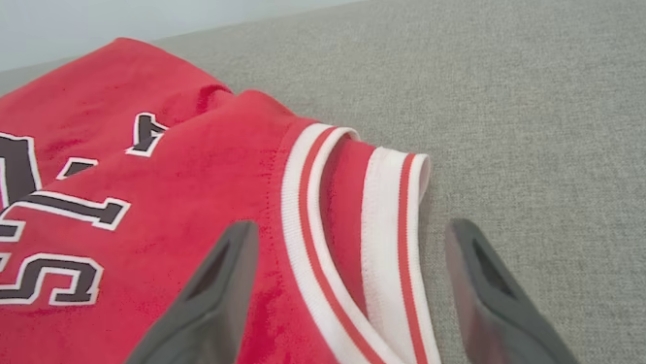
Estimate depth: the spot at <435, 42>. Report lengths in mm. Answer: About 281 millimeters.
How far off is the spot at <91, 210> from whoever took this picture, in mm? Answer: About 198 millimeters.
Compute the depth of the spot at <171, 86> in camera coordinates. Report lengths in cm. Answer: About 27.7 centimeters.
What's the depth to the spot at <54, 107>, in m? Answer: About 0.274 meters.
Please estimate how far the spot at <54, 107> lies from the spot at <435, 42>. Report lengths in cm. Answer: About 21.9 centimeters.
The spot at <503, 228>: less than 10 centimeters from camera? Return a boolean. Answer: False
